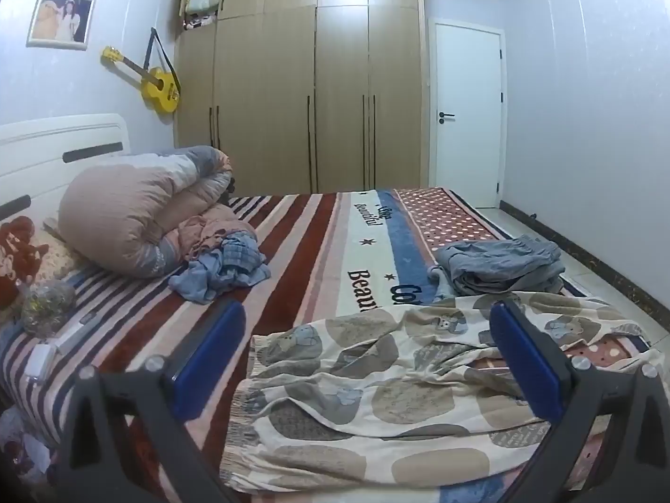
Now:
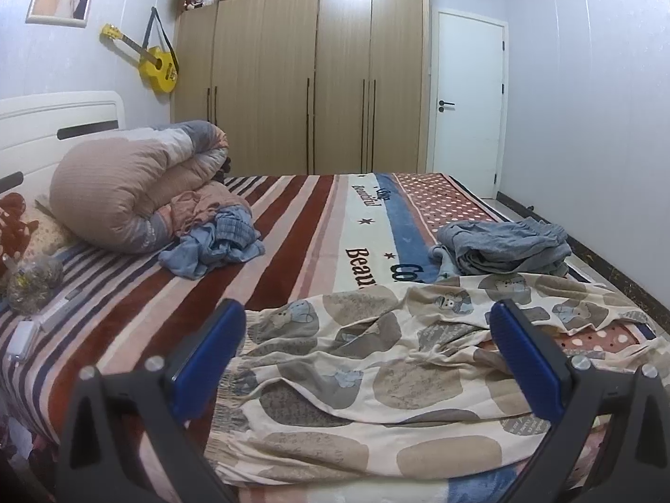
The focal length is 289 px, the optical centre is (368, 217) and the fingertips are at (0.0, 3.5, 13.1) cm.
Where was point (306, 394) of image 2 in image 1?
[311, 412]
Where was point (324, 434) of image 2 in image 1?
[327, 447]
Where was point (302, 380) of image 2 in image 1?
[307, 399]
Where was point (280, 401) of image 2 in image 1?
[288, 418]
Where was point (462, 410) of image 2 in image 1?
[453, 425]
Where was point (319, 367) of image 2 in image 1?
[322, 387]
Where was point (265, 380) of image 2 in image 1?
[274, 399]
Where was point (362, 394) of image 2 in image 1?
[361, 411]
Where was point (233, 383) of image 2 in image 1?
[245, 403]
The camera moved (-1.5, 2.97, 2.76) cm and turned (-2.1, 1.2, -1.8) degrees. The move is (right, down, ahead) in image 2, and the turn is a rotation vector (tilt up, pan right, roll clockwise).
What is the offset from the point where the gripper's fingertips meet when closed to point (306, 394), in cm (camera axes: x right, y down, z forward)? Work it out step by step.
Match in image 1: (311, 412)
Lens distortion: too large to triangulate
Depth by eye ~ 27.7 cm
Right of the camera ~ -7.0 cm
Down from the camera ~ 20.0 cm
Offset = (right, down, depth) - fingertips = (-7.0, 20.0, 27.7) - (0.0, 3.5, 13.1) = (-7.0, 16.5, 14.6) cm
Between the fingers? no
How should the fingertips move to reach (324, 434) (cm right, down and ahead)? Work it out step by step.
Match in image 1: (327, 447)
Lens distortion: too large to triangulate
Depth by eye ~ 24.3 cm
Right of the camera ~ -4.8 cm
Down from the camera ~ 23.3 cm
Offset = (right, down, depth) - fingertips = (-4.8, 23.3, 24.3) - (0.0, 3.5, 13.1) = (-4.8, 19.8, 11.2) cm
Between the fingers? no
